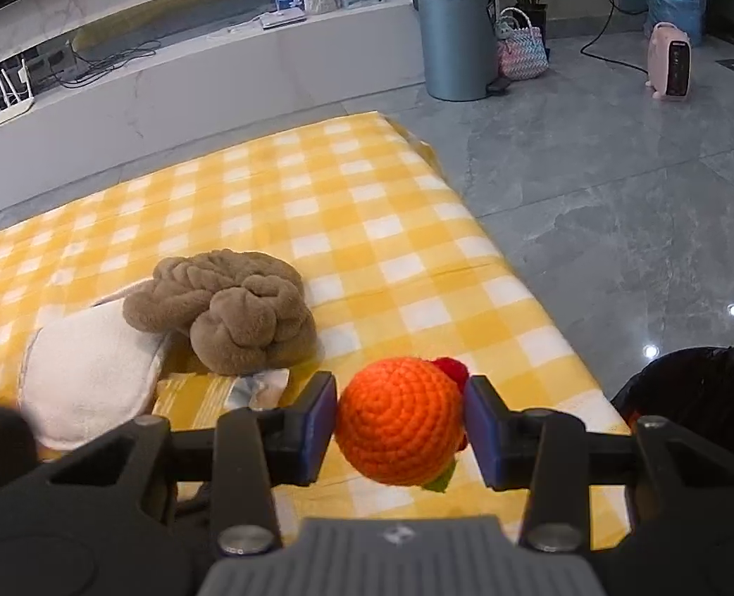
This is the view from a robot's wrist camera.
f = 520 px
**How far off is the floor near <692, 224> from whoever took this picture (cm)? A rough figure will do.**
96 centimetres.

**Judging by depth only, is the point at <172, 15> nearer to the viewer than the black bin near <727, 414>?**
No.

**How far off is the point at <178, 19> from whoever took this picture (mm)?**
1586 millimetres.

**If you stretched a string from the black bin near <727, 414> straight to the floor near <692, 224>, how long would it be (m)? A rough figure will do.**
0.64 metres.

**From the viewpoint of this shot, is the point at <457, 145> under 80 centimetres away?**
No.

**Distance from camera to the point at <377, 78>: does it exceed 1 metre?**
Yes.

